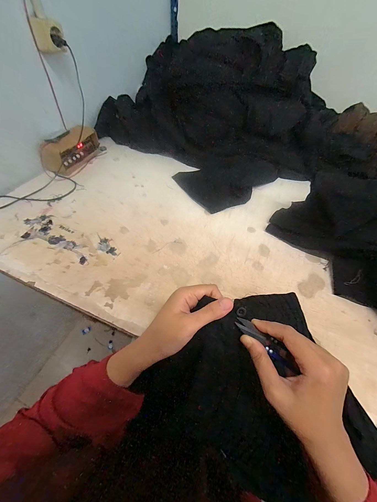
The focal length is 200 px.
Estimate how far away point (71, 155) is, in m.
0.632
